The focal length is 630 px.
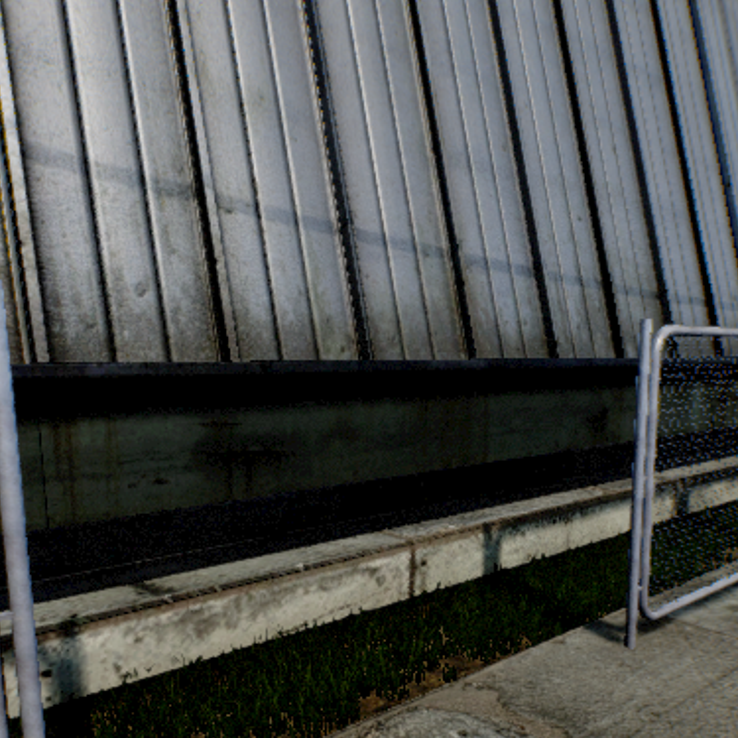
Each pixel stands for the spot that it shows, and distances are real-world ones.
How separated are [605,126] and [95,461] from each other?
866 centimetres

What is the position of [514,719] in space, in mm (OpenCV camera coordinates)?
(804, 1946, 3292)

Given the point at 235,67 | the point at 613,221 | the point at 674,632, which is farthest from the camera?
the point at 613,221

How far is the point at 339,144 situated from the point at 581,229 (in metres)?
4.03

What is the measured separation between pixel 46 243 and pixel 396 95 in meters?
4.21

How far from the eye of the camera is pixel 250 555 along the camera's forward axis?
471 centimetres

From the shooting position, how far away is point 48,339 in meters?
4.29

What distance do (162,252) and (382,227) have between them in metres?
2.41

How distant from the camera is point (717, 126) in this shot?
12.2 meters

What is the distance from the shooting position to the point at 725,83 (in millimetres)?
13162

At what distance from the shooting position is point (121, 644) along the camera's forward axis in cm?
364

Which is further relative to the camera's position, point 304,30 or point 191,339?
point 304,30

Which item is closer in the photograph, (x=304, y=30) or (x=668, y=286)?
(x=304, y=30)

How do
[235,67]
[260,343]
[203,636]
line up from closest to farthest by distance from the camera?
1. [203,636]
2. [260,343]
3. [235,67]

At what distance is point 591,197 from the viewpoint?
914 centimetres

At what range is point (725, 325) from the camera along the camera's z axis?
11.1m

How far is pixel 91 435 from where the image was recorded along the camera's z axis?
4362 mm

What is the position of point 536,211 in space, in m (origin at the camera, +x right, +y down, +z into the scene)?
(1.97, -1.81, 8.14)

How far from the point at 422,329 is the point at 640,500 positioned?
2.97m

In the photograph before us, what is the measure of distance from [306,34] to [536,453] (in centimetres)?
506

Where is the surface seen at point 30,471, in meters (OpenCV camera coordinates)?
(-2.32, 0.71, 4.09)

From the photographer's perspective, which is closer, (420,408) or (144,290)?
(144,290)

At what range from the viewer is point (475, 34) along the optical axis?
8.38 m
